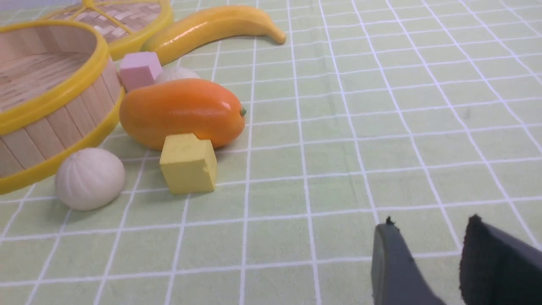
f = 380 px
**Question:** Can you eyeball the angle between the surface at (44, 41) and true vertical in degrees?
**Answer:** 2

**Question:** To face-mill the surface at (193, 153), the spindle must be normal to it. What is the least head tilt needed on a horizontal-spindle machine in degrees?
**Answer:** 89

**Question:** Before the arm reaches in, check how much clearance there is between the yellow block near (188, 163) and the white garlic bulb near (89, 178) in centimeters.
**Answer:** 3.8

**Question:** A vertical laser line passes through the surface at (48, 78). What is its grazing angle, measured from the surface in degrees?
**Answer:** 90

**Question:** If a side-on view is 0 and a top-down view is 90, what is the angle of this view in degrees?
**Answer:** 41

